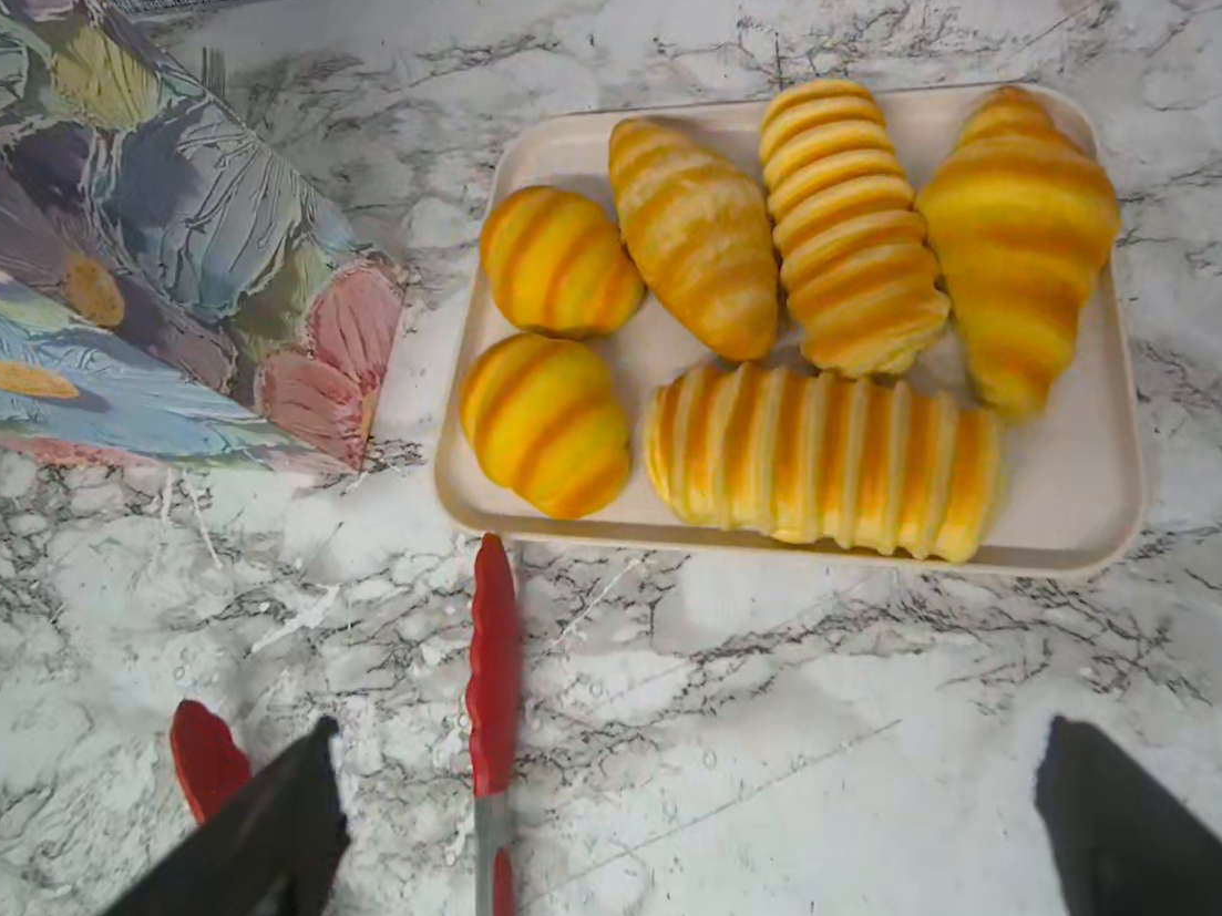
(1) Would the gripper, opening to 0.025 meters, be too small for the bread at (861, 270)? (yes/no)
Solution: yes
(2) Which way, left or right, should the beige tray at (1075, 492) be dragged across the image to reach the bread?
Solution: left
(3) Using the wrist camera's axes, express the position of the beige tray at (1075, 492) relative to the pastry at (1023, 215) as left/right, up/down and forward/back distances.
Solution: 0.021 meters right, 0.105 meters down, 0.000 meters back
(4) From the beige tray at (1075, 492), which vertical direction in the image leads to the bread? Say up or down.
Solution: up
